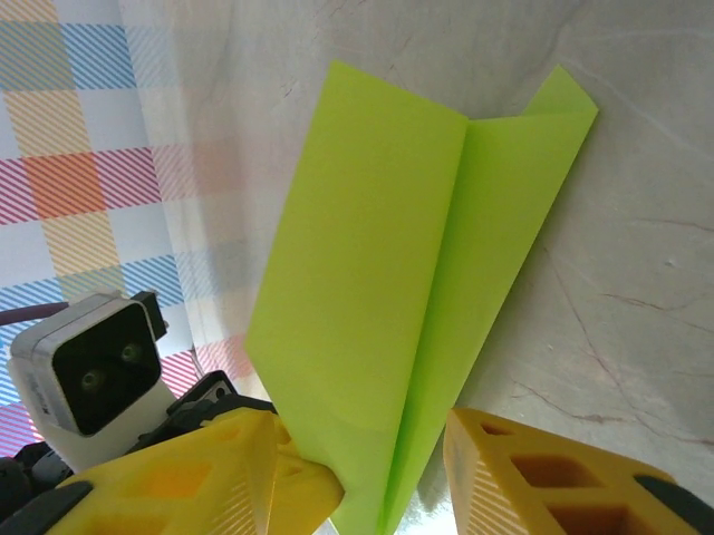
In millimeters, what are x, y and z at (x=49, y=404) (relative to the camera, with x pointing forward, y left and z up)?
(160, 111, -50)

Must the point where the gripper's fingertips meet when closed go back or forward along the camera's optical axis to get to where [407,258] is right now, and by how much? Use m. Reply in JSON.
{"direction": "forward", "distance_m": 0.020}

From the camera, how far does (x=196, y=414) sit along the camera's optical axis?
0.625 ft

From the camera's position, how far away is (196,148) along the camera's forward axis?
383 mm

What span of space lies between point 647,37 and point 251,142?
21.7cm

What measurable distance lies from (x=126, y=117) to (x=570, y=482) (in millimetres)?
753

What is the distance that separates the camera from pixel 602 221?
0.294ft

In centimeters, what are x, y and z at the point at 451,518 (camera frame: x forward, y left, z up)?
(16.5, -3.8, -9.5)

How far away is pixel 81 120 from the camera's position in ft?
2.082

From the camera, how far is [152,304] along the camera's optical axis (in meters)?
0.196

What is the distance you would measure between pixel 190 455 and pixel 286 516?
0.311 feet

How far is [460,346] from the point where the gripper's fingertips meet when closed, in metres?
0.045

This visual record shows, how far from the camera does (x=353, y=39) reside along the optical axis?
149mm

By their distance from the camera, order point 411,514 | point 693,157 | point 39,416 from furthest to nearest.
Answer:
point 411,514 → point 39,416 → point 693,157

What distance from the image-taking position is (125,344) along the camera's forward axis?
177 mm

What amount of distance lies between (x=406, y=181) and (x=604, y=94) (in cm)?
4.3

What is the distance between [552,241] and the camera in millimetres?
101

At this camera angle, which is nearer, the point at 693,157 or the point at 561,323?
the point at 693,157

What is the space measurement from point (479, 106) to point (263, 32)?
0.145m

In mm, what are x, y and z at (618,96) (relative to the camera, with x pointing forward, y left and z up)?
(82, -50, 32)

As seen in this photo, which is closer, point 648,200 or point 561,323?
point 648,200

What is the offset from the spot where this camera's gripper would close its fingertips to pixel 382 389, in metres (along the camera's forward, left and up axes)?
(0.038, -0.007, -0.001)

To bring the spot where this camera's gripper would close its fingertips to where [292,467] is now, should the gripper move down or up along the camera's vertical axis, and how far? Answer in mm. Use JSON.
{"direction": "down", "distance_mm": 37}

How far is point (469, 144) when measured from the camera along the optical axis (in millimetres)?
105

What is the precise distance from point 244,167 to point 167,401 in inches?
5.89

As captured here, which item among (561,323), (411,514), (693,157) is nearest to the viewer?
(693,157)
